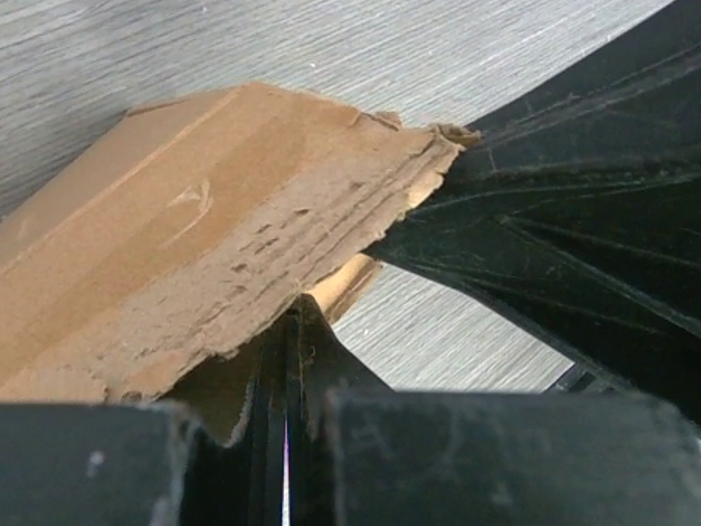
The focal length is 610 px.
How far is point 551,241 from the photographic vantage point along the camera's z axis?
0.104m

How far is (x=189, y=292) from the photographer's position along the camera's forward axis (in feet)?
0.312

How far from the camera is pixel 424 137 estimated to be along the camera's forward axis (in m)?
0.105

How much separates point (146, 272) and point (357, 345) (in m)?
0.203

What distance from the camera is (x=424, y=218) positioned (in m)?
0.112

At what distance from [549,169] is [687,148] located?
0.062ft

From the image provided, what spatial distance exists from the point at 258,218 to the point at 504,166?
41 mm

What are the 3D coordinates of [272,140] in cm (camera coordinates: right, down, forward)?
(-1.5, -2.4, 11.5)

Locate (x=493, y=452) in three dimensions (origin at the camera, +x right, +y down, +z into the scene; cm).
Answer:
(0.8, 1.0, 3.4)

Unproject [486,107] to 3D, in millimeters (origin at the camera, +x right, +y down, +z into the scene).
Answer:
(72, -83, 328)

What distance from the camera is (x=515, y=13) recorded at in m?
0.332

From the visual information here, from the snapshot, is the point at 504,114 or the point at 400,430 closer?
the point at 400,430

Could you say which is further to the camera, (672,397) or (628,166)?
(672,397)

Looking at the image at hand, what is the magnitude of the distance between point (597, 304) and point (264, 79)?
176mm

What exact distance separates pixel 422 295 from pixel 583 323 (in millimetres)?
199

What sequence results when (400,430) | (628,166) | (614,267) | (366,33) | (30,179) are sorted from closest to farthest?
(400,430) < (628,166) < (614,267) < (30,179) < (366,33)

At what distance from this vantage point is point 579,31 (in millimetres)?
365

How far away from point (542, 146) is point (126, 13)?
0.179m

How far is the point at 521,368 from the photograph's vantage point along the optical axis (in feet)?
1.219

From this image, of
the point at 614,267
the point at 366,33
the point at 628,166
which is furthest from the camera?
the point at 366,33

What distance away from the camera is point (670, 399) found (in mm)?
110

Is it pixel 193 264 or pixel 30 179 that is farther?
pixel 30 179

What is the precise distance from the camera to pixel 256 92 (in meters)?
0.128
